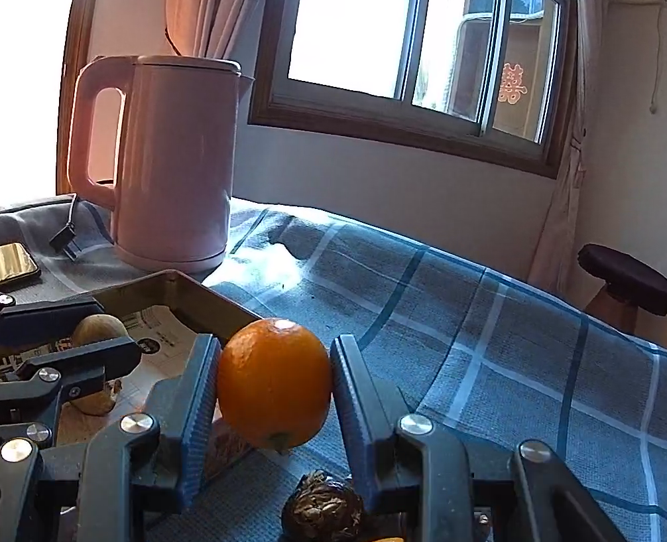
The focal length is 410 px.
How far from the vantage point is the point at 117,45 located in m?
0.826

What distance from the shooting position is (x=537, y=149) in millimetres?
1997

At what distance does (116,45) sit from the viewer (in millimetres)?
825

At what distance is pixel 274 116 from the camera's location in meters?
1.140

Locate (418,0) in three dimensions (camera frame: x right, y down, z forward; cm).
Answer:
(35.8, -98.9, 125.9)

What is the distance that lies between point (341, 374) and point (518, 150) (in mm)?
2127

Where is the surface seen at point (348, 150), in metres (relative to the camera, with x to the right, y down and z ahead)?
(0.056, -0.400, 1.327)

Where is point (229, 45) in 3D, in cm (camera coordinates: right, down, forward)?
(-24.6, -56.5, 88.4)

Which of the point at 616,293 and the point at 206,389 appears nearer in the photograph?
the point at 206,389

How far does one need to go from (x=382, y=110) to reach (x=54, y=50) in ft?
3.617

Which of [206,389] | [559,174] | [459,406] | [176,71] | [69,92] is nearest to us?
[206,389]

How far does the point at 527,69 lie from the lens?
1.802m

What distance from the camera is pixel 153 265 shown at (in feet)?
1.300

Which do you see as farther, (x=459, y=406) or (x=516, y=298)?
(x=516, y=298)

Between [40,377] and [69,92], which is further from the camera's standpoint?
[69,92]

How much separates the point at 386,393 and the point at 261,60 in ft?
3.805

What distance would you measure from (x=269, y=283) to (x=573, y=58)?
7.538ft

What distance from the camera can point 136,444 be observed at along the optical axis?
69 millimetres

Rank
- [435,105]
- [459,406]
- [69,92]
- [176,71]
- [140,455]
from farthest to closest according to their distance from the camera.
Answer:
[435,105], [69,92], [176,71], [459,406], [140,455]

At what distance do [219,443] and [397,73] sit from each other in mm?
1490

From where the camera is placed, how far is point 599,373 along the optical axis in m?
0.340

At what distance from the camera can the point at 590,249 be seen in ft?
5.766

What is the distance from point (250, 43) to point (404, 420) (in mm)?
1162
